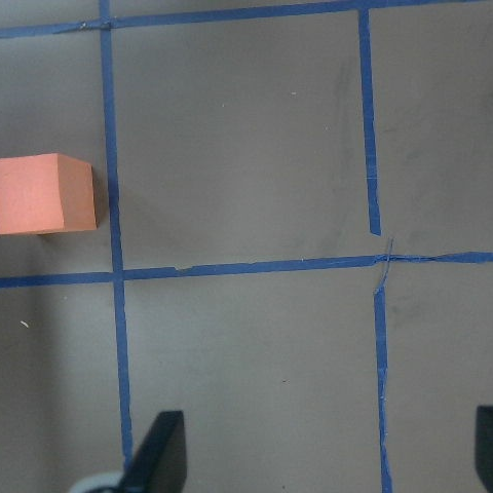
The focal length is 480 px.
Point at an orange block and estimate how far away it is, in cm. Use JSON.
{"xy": [41, 192], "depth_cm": 39.0}
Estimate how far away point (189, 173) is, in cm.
44.7
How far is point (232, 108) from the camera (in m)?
0.445
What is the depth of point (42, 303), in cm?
45.2
